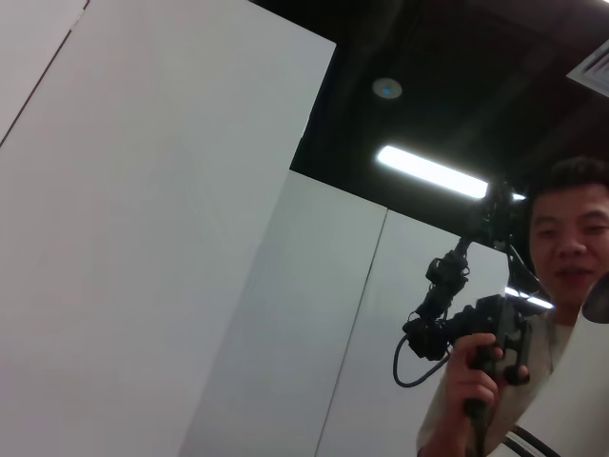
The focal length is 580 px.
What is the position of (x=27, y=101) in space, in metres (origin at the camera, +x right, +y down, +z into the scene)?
(-0.385, -0.185, 0.831)

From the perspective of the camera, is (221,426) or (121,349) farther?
(221,426)

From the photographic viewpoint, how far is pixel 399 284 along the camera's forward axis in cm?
154.7

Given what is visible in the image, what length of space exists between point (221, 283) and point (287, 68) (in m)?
0.388

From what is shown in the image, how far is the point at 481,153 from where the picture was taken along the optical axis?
418.1 centimetres

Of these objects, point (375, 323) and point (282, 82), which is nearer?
point (282, 82)

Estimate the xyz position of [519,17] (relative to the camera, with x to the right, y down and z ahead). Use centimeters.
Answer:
(108.3, -105.1, 287.3)

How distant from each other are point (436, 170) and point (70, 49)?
10.595 feet

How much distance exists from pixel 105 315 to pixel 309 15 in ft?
8.858

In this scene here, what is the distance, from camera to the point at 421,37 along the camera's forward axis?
3.325 metres

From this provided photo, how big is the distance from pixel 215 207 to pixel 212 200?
11 mm

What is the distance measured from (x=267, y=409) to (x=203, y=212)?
0.700m

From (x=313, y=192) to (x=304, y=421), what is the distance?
1.965 feet

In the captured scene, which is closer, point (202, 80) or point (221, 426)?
point (202, 80)

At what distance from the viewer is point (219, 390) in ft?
4.520

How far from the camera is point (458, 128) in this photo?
13.152ft

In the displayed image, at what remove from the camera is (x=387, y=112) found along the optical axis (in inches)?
166.00

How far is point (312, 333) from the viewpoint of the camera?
57.48 inches

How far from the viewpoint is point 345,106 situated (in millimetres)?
3870

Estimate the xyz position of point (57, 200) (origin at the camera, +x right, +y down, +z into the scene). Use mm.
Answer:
(-331, -43, 804)

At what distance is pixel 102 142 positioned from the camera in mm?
847
